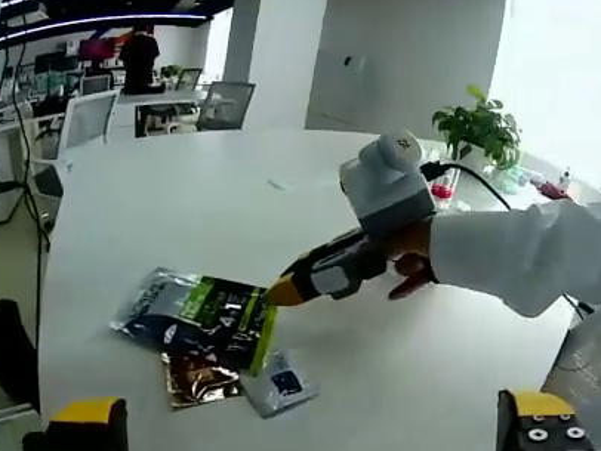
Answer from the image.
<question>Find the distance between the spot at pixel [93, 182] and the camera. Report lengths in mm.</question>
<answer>I'd estimate 583 millimetres.</answer>
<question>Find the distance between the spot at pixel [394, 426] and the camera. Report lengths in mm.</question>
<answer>I'd estimate 211 millimetres.</answer>
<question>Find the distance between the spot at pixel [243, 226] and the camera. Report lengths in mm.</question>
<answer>I'd estimate 481 millimetres.</answer>
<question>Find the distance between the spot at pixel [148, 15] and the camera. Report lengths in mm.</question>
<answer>I'd estimate 4203 millimetres.</answer>
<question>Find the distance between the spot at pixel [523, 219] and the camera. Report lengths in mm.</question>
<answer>I'd estimate 200 millimetres.</answer>
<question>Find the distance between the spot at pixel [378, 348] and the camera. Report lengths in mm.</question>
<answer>I'd estimate 291 millimetres.</answer>
